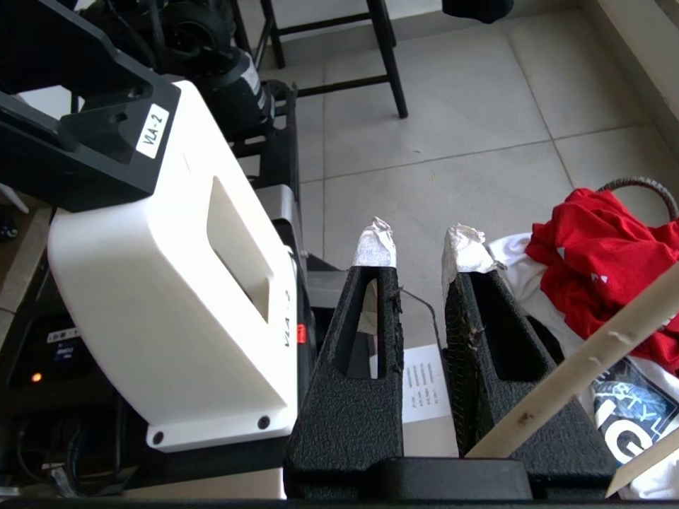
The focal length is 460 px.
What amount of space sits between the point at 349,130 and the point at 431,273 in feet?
1.94

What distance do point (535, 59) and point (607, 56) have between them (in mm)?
202

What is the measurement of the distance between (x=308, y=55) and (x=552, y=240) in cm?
141.2

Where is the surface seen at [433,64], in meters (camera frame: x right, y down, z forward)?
(0.312, -0.623, 1.476)

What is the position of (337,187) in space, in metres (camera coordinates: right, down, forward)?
(-0.003, -0.184, 1.265)

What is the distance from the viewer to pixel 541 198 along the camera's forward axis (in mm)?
1054

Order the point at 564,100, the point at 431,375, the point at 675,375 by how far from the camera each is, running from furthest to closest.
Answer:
1. the point at 564,100
2. the point at 431,375
3. the point at 675,375

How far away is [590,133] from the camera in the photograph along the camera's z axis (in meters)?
1.12

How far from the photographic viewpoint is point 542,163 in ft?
3.65

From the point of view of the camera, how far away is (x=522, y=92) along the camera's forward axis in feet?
4.20

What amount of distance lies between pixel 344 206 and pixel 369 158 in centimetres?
18.3

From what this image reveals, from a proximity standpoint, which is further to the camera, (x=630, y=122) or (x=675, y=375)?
(x=630, y=122)

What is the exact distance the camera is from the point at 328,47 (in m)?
1.66

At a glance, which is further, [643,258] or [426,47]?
[426,47]

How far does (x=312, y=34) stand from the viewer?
1.62 m

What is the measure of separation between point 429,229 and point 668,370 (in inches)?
27.22

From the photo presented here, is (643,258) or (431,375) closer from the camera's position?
(643,258)

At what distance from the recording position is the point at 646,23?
1026mm

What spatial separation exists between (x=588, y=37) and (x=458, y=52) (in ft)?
1.30

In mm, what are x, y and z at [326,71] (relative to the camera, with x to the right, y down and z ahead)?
(-42, -645, 1617)

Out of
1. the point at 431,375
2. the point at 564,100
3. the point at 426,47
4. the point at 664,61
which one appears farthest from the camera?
the point at 426,47

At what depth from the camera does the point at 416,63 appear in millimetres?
1507

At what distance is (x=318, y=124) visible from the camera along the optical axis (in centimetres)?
145.0
